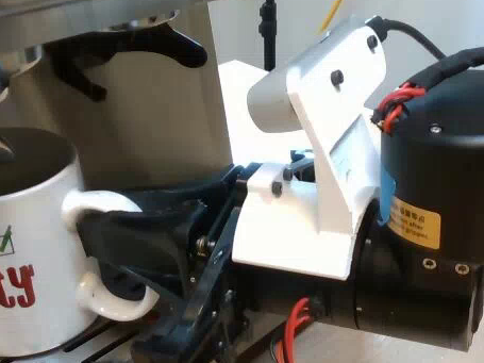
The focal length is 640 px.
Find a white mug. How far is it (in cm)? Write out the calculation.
Pixel: (44, 293)
Edge pixels: (64, 138), (64, 342)
Span in pixels = 342 - 138 = 204 px
Physical span: about 10.5 cm
Depth = focal length * physical span / span in pixels = 640 * 10.5 / 204 = 32.9 cm
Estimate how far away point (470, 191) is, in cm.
20.2
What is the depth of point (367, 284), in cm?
25.7
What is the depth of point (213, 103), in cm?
47.6
